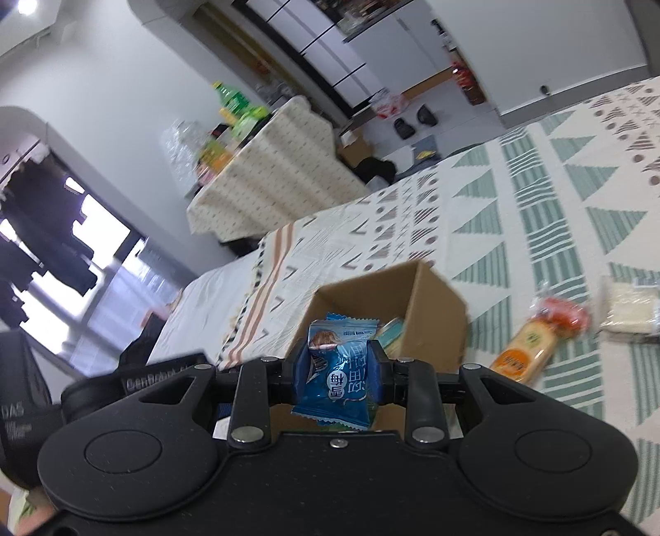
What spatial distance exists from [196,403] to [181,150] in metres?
1.942

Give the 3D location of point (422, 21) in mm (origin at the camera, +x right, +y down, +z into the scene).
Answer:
(649, -1931, 1722)

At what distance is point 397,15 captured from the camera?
5.700 feet

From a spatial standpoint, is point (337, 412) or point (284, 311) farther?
point (284, 311)

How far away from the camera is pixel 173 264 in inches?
82.51

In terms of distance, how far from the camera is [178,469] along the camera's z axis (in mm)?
41

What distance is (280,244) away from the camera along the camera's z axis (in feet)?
2.591

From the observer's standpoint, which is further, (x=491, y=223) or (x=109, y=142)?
(x=109, y=142)

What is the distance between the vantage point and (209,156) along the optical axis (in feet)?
2.711

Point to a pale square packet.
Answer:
(631, 309)

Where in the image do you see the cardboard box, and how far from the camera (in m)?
(437,313), 0.239 m

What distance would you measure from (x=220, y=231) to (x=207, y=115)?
3.578 feet

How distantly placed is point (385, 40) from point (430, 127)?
1.011m

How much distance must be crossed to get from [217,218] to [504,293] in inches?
33.86

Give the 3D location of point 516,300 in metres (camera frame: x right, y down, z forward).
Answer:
(0.180, 0.030, 0.273)

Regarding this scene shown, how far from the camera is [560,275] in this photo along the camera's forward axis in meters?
0.249

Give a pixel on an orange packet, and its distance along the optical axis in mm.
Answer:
(524,350), 215 mm

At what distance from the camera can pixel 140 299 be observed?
243.7cm

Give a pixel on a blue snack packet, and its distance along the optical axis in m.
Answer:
(340,371), 0.121 m

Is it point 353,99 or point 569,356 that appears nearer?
point 569,356

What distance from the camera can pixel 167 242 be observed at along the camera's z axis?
1.642 meters
